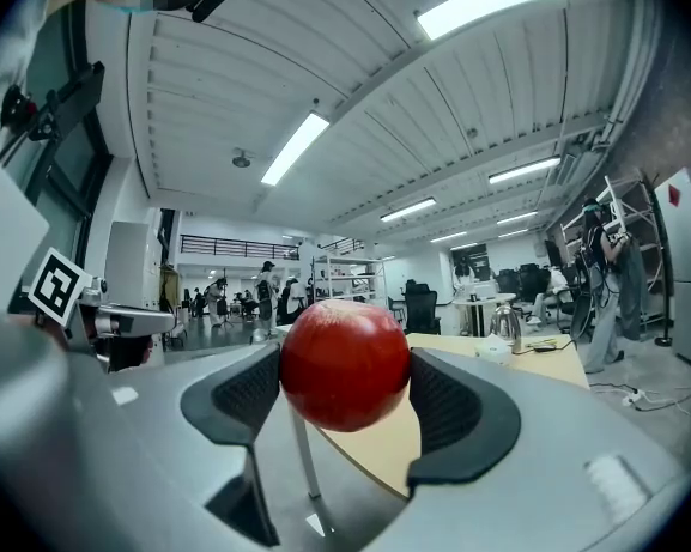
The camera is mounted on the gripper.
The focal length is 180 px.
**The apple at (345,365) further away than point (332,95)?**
no

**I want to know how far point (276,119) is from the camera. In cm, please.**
140.0 cm

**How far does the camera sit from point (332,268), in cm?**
414.3 cm

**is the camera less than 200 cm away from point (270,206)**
no

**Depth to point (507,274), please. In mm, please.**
3899 mm

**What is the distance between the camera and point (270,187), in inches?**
99.0 in

